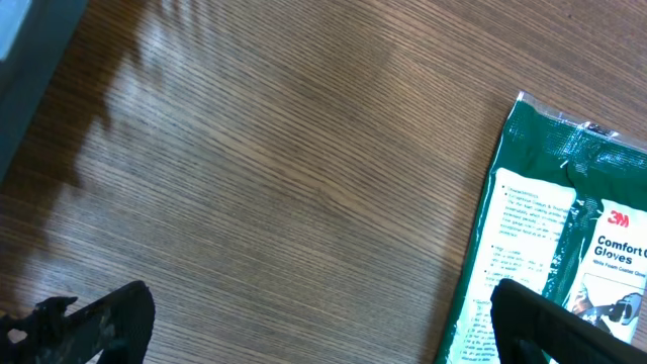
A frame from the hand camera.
Compute the lateral displacement of the green package at (556,239) from the center of the fingertips. (Unit: centimeters) right 14.6
Tell me how much farther the gripper must advance to line up with the green package at (556,239). (Unit: centimeters) 9.7
